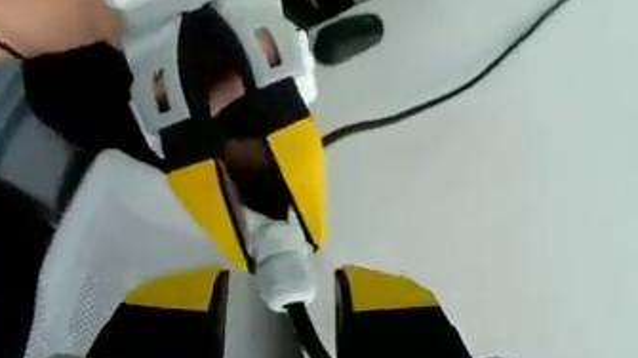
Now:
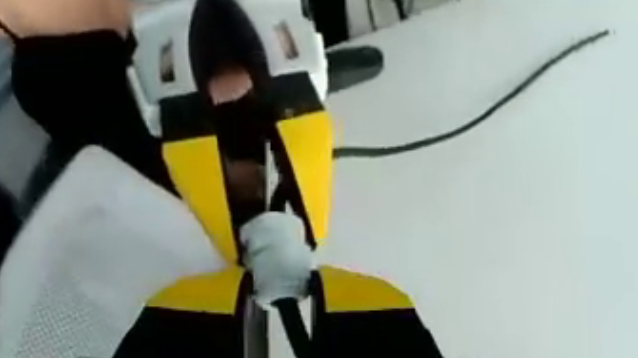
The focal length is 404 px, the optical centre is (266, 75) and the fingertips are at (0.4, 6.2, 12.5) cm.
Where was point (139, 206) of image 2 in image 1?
[161, 202]
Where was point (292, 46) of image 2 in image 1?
[275, 52]
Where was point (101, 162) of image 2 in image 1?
[120, 165]
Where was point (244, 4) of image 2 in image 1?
[226, 15]
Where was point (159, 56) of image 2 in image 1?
[152, 85]
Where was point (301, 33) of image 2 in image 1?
[283, 37]
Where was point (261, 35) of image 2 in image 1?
[245, 45]
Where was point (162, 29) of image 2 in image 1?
[150, 58]
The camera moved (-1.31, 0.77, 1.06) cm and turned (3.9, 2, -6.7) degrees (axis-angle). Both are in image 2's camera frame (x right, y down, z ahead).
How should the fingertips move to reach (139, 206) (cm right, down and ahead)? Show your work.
Same point in image 1: (161, 202)
Lens distortion: too large to triangulate
Depth ≈ 32.4 cm
Right of the camera ≈ -10.9 cm
Down from the camera ≈ 11.3 cm
Offset = (right, down, depth) − fingertips = (-10.9, 11.3, 32.4) − (0.4, 6.2, 12.5) = (-11.3, 5.1, 19.9) cm
Would closing now pinch that exact spot? no
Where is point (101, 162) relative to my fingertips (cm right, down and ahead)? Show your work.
Same point in image 1: (120, 165)
Lens distortion: too large to triangulate
Depth ≈ 31.2 cm
Right of the camera ≈ -13.7 cm
Down from the camera ≈ 7.3 cm
Offset = (right, down, depth) − fingertips = (-13.7, 7.3, 31.2) − (0.4, 6.2, 12.5) = (-14.1, 1.1, 18.7) cm
Would closing now pinch that exact spot? no
